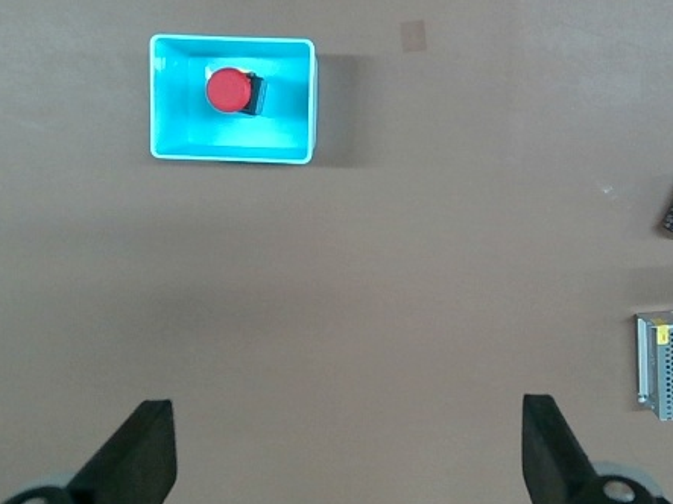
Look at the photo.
How far from the camera would you say the red button at (230, 90) is? Give it in cm.
50.3 cm.
By how much, and which way, is the cyan bin at (233, 155) off to the side of the gripper? Give it in cm.
13.0 cm to the left.
What is the remaining forward travel for the fingers to reach the cyan bin at (233, 155)? Give it in cm.
37.1 cm.
What would it take, sideways and vertically, for the arm to point at the red button at (230, 90)? Give it in cm.
12.6 cm to the left, 11.6 cm up.
